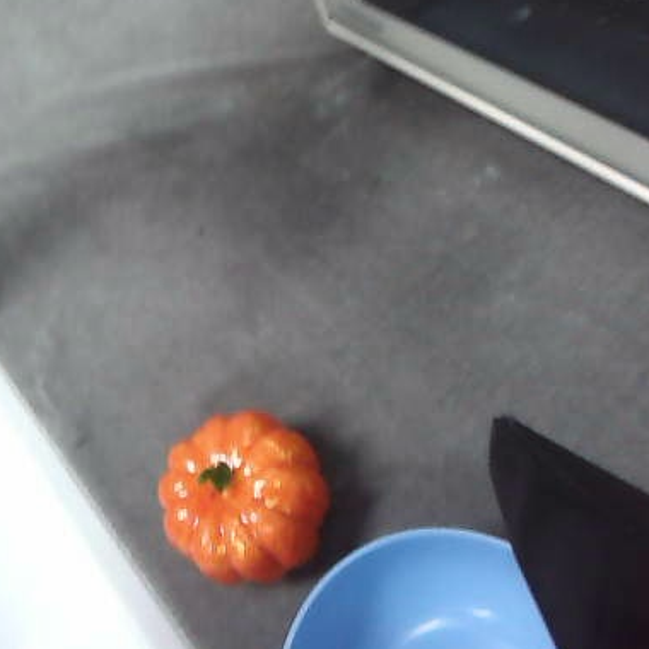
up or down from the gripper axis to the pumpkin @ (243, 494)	down
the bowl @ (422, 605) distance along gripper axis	6.2 in
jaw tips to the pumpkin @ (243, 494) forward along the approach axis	7.5 in
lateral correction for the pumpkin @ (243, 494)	right
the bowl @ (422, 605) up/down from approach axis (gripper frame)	7.5 in down
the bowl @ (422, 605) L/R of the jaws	right
